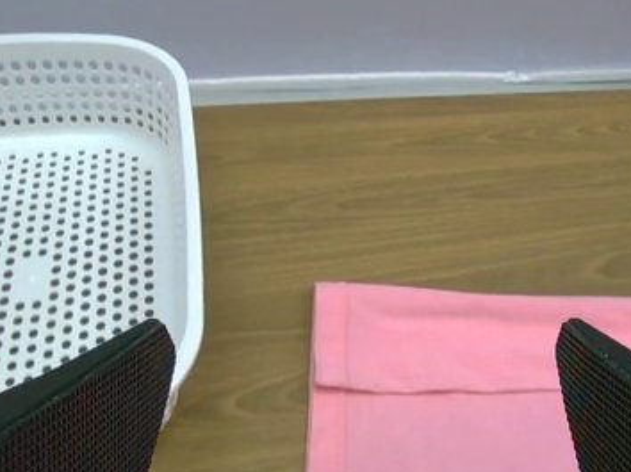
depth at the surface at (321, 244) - 0.549 m
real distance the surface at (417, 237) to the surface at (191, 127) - 0.194 m
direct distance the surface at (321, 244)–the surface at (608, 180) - 0.278 m
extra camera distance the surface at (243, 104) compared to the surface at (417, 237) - 0.106 m
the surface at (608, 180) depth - 0.616 m
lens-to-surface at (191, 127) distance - 0.507 m
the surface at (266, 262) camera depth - 0.535 m
